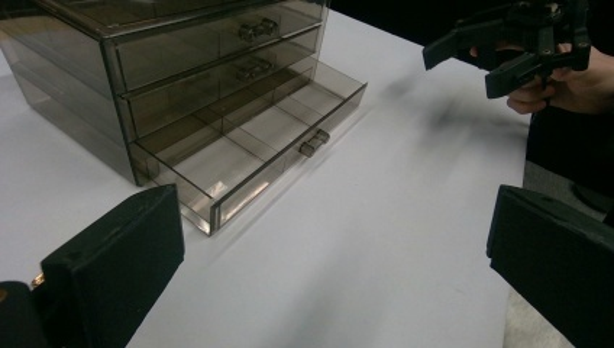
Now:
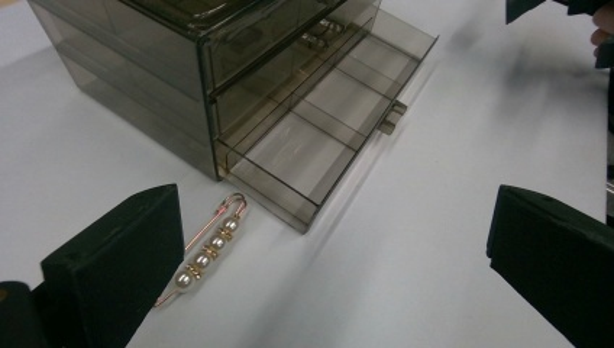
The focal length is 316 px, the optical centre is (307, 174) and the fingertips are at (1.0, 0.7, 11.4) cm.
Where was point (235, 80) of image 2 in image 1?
[150, 88]
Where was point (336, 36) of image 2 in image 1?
[263, 72]
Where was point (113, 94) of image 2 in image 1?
[60, 112]
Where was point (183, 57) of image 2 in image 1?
[93, 57]
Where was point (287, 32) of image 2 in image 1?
[208, 59]
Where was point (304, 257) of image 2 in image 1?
[207, 257]
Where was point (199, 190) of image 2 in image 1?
[118, 194]
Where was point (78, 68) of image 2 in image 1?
[27, 85]
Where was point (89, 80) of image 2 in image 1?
[41, 100]
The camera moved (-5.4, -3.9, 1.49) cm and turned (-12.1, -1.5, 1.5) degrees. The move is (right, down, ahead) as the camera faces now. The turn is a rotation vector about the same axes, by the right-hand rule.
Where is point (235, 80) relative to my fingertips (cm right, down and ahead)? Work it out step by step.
Same point in image 1: (150, 88)
Lens distortion: small
Without the rotation = (150, 88) rotated by (12.1, 1.5, -1.5) degrees = (144, 17)
Parallax in x = 144 − 235 = -91 px
Pixels from centre = 144 − 307 = -163 px
Depth = (focal length × move right − pixels from centre × move ahead) ÷ parallax = (316 × (-5.4) − (-163) × 1.49) ÷ (-91) = (-1706.4 − (-242.87)) ÷ (-91) = -1463.53 ÷ (-91) = 16.1 cm
Right of the camera = (x − centre x) × depth ÷ focal length = (235 − 307) × 16.1 ÷ 316 = -3.7 cm
Down from the camera = (y − centre y) × depth ÷ focal length = (80 − 174) × 16.1 ÷ 316 = -4.8 cm
Offset = (right, down, depth) − fingertips = (-3.7, -4.8, 16.1) − (1.0, 0.7, 11.4) = (-4.7, -5.5, 4.7) cm
If I closed now, would that point be between the fingertips? no
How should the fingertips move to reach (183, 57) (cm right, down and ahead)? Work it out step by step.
Same point in image 1: (93, 57)
Lens distortion: small
Without the rotation = (93, 57) rotated by (12.1, 1.5, -1.5) degrees = (79, -17)
Parallax in x = 79 − 183 = -104 px
Pixels from centre = 79 − 307 = -228 px
Depth = (focal length × move right − pixels from centre × move ahead) ÷ parallax = (316 × (-5.4) − (-228) × 1.49) ÷ (-104) = (-1706.4 − (-339.72)) ÷ (-104) = -1366.68 ÷ (-104) = 13.1 cm
Right of the camera = (x − centre x) × depth ÷ focal length = (183 − 307) × 13.1 ÷ 316 = -5.1 cm
Down from the camera = (y − centre y) × depth ÷ focal length = (57 − 174) × 13.1 ÷ 316 = -4.9 cm
Offset = (right, down, depth) − fingertips = (-5.1, -4.9, 13.1) − (1.0, 0.7, 11.4) = (-6.1, -5.6, 1.7) cm
If I closed now, would that point be between the fingertips? no
